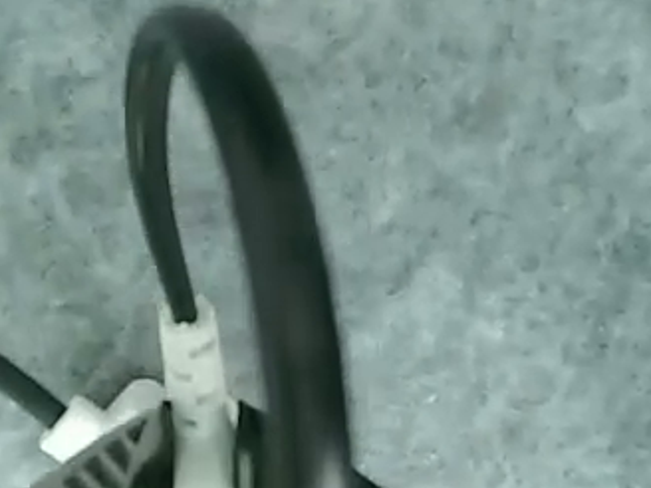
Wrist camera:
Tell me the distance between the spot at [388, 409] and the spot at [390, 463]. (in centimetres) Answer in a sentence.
The actual distance between the spot at [388, 409] and the spot at [390, 463] is close to 1.3cm.
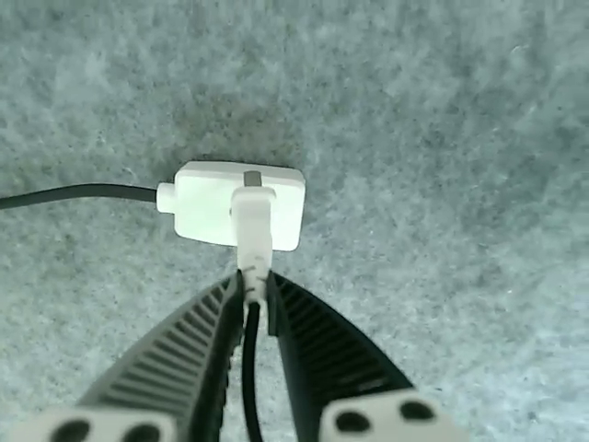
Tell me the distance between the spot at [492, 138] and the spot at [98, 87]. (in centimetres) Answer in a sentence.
The actual distance between the spot at [492, 138] and the spot at [98, 87] is close to 15.6cm.
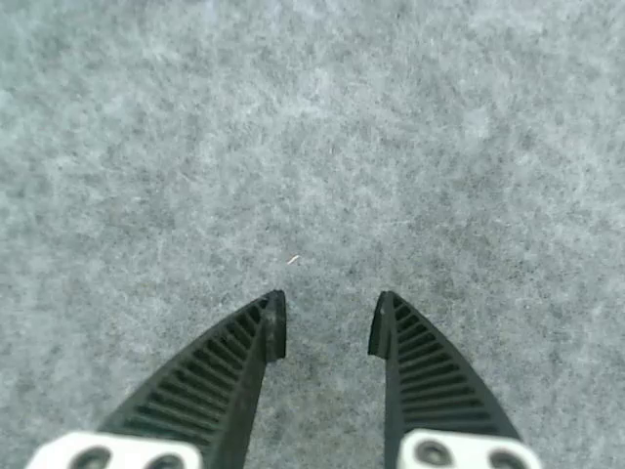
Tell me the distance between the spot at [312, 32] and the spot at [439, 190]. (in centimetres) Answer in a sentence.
The actual distance between the spot at [312, 32] and the spot at [439, 190] is close to 6.4cm.
